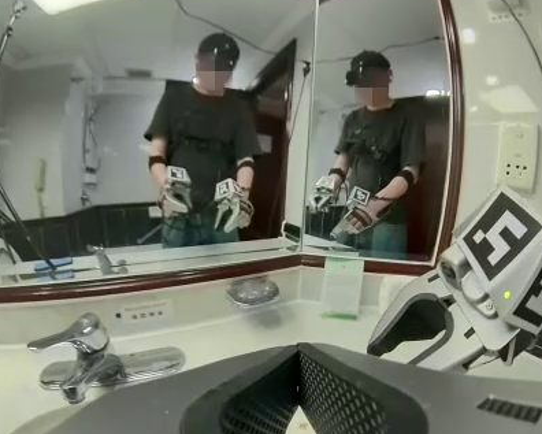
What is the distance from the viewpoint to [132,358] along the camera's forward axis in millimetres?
288

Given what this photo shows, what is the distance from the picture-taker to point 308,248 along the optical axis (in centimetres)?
50.6

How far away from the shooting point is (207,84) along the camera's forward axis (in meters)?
0.858

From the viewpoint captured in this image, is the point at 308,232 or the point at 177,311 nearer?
the point at 177,311

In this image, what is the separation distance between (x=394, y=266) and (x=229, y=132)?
89.1cm

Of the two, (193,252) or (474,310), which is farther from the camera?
(193,252)

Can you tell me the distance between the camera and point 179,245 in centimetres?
94.3

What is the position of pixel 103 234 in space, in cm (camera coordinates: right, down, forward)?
(-195.3, 15.9, 207.5)

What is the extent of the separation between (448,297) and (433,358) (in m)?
0.056

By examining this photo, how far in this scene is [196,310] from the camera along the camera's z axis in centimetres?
40.4

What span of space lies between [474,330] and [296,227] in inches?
37.23

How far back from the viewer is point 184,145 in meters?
0.892

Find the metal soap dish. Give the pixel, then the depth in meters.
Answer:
(253,292), 0.408 meters

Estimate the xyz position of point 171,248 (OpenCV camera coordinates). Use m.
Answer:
(-0.474, 0.142, 0.935)

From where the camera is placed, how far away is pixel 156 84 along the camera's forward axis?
1.982m

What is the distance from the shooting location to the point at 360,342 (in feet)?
1.136

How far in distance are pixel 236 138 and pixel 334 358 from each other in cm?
102.5

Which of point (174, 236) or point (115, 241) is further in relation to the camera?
point (115, 241)
